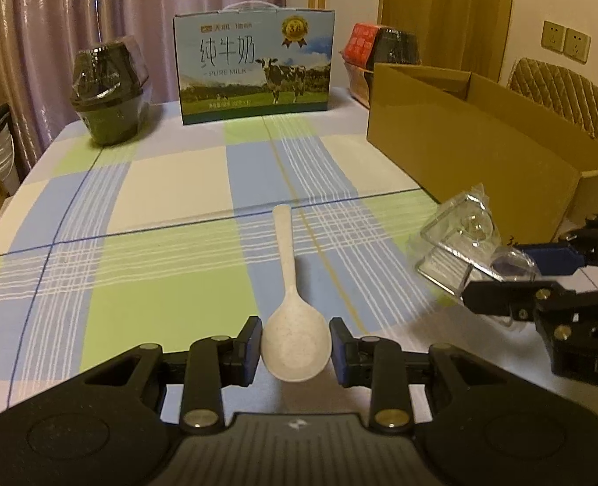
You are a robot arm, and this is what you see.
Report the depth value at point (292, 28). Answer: about 46.8 cm
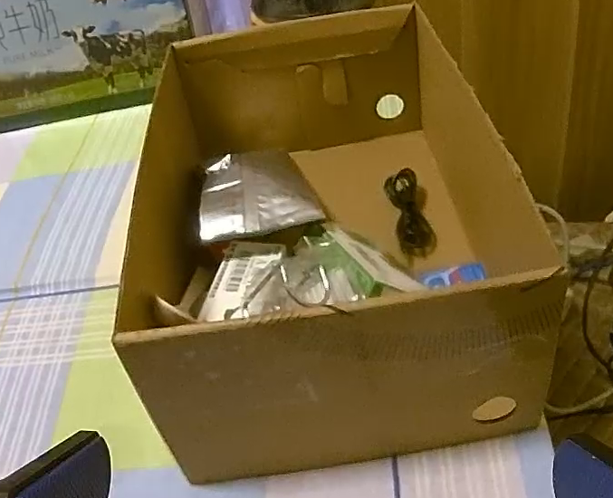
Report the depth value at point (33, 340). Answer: about 47.5 cm
